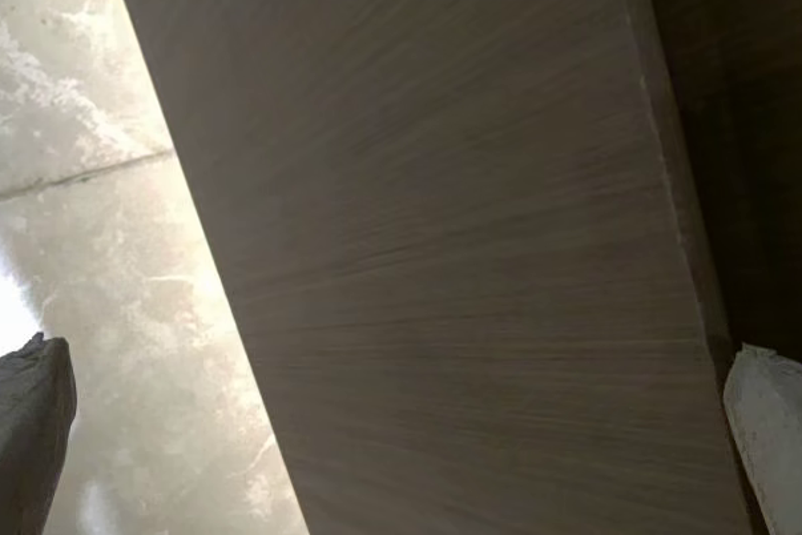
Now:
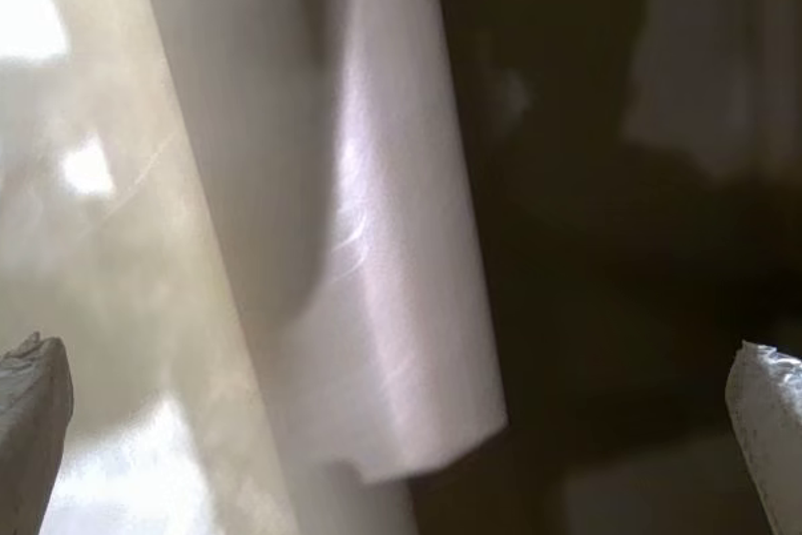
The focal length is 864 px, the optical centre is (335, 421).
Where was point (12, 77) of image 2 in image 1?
out of view
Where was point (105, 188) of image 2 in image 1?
out of view
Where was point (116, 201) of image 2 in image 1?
out of view
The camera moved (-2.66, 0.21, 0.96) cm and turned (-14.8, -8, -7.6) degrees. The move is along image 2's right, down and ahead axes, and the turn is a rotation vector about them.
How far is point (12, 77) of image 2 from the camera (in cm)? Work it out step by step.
Same point in image 1: out of view, so can't triangulate
Depth ≈ 50.7 cm
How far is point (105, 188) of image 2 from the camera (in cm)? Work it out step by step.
Same point in image 1: out of view, so can't triangulate
Depth ≈ 53.9 cm
